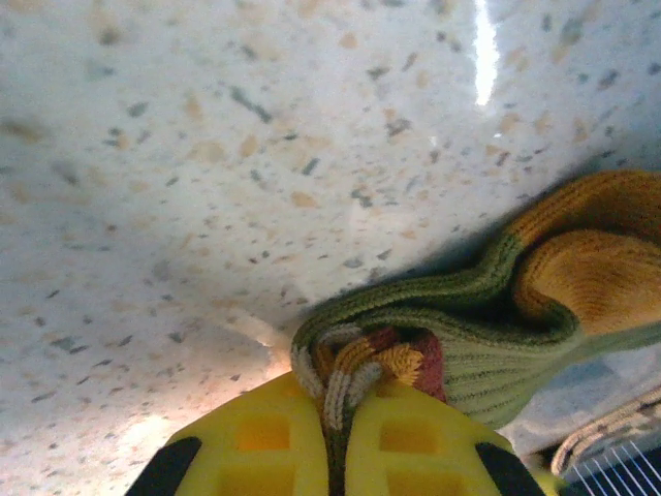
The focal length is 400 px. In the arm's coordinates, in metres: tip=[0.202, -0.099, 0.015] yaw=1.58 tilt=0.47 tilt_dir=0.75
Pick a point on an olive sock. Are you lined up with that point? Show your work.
Olive sock: pixel (485, 310)
Spot straight below the gripper: (322, 357)
Offset right in the picture ≈ 0.036 m
Offset up in the picture ≈ 0.015 m
Picture right, in the arm's axes = (cos(yaw), sin(yaw)) = (cos(1.58), sin(1.58)) = (-0.009, 1.000)
Picture up, in the arm's axes = (-sin(yaw), cos(yaw)) = (-1.000, -0.009)
Move = offset right × picture right + offset up × picture up = 0.036 × (-0.009, 1.000) + 0.015 × (-1.000, -0.009) = (-0.015, 0.036) m
Goal = tip + move = (0.202, -0.099) + (-0.015, 0.036) = (0.187, -0.063) m
Distance to move = √((-0.015)² + 0.036²) = 0.039 m
Lined up (within 0.02 m)? 0.039 ≥ 0.02, so no
